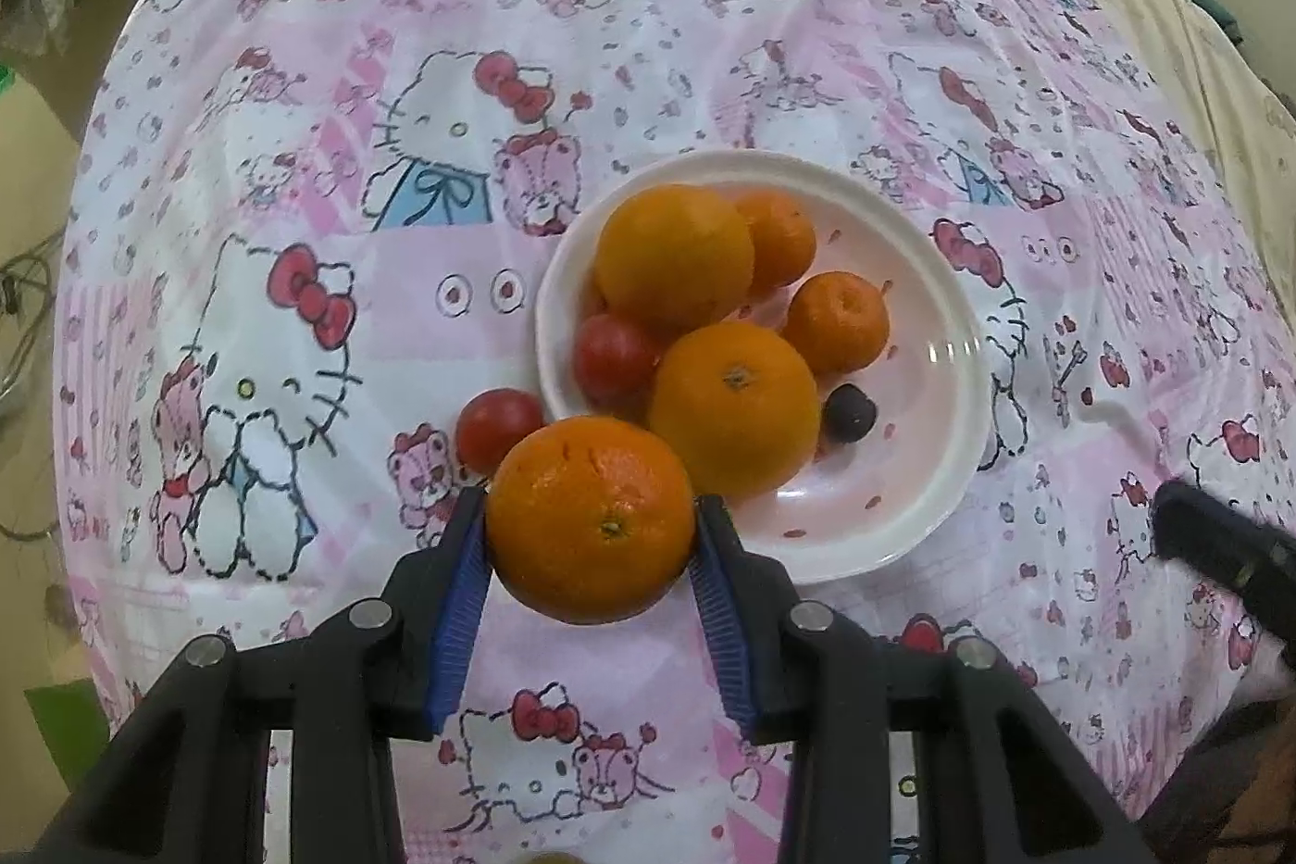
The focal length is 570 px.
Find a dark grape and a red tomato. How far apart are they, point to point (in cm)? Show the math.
Dark grape: pixel (848, 410), depth ≈ 21.2 cm
Red tomato: pixel (614, 355), depth ≈ 19.8 cm
Gap across the image ≈ 9.8 cm
Depth gap = 21.2 - 19.8 = 1.4 cm
Total distance = √(gap across the image² + depth gap²) = √(9.8² + 1.4²) = 9.9 cm
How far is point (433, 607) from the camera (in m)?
0.080
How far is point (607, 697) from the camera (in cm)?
17.4
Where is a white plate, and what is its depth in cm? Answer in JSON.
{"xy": [951, 360], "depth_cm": 22.2}
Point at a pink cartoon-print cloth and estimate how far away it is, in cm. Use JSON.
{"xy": [419, 156], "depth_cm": 25.0}
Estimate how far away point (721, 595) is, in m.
0.087
